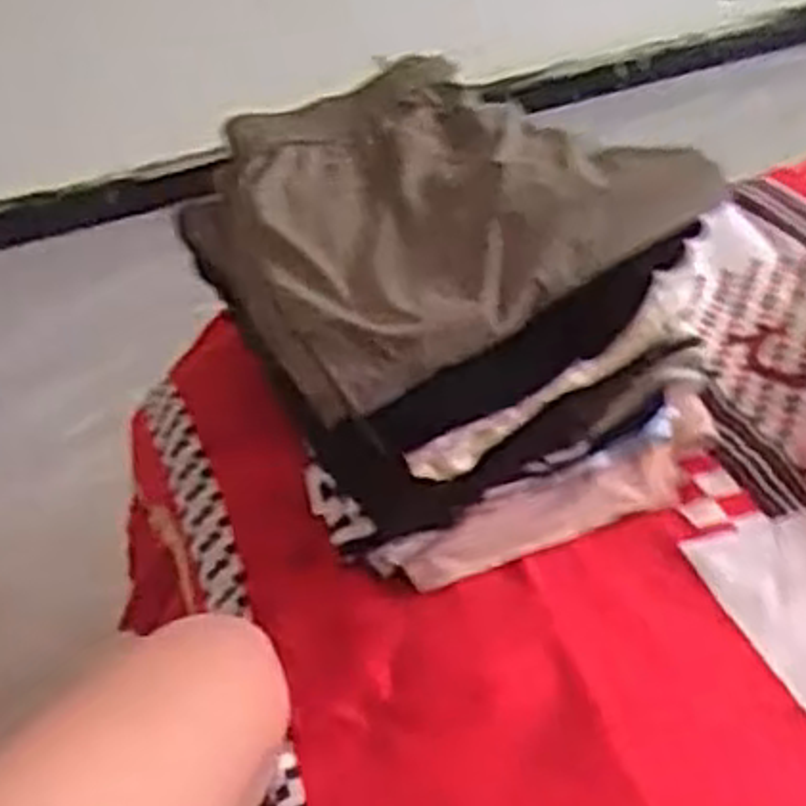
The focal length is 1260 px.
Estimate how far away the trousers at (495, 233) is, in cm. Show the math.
Opposite edges: (288, 375), (703, 155)
True size ≈ 33.4 cm
Apparent size = √((703 − 288)² + (375 − 155)²) = 470 px
Distance = focal length × true size / apparent size = 1260 × 33.4 / 470 = 89.5 cm
